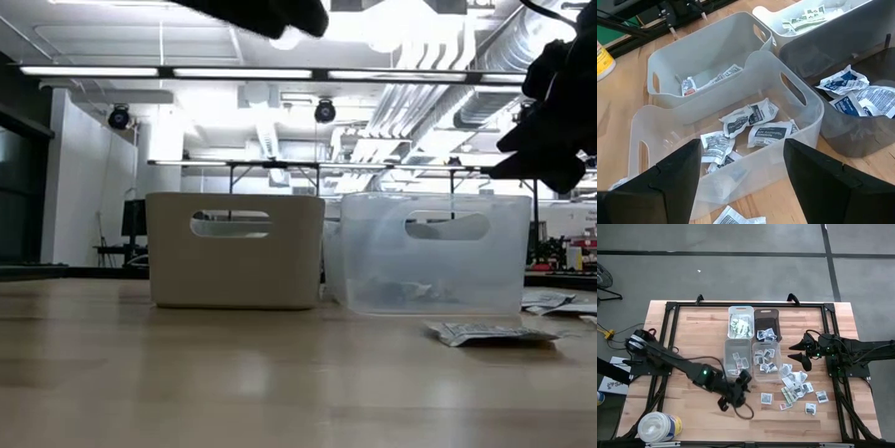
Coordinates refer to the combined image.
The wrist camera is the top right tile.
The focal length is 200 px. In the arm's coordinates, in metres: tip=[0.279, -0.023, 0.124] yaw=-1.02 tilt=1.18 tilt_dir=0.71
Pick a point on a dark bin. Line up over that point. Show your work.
Dark bin: pixel (863, 98)
Spot straight below the gripper: (786, 218)
Offset right in the image ≈ 0.109 m
Offset up in the image ≈ 0.105 m
Image right, in the arm's axes = (cos(yaw), sin(yaw)) = (cos(-1.02), sin(-1.02)) = (0.523, -0.852)
Image up, in the arm's axes = (-sin(yaw), cos(yaw)) = (0.852, 0.523)
Move = offset right * image right + offset up * image up = 0.109 * (0.523, -0.852) + 0.105 * (0.852, 0.523) = (0.146, -0.038) m
New position = tip + move = (0.279, -0.023) + (0.146, -0.038) = (0.425, -0.061) m
Length of the move = sqrt(0.146^2 + (-0.038)^2) = 0.151 m
Lined up before moving (within 0.02 m)? 0.151 >= 0.02, so no
